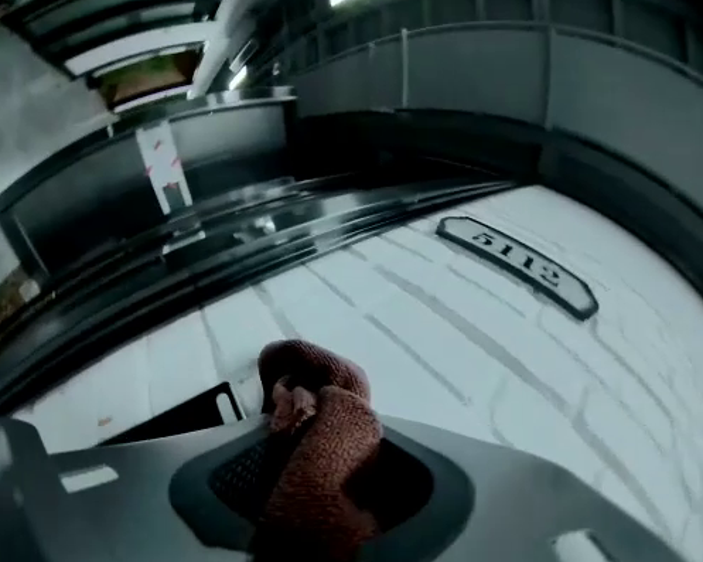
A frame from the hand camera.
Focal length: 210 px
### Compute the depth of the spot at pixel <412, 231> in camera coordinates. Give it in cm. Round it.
37

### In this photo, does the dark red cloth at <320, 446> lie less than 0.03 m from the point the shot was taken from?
No

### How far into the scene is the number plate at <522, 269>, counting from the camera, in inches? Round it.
11

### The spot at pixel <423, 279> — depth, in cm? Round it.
26

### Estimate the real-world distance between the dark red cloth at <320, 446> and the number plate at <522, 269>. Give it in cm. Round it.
37

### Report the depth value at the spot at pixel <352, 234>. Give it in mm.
311

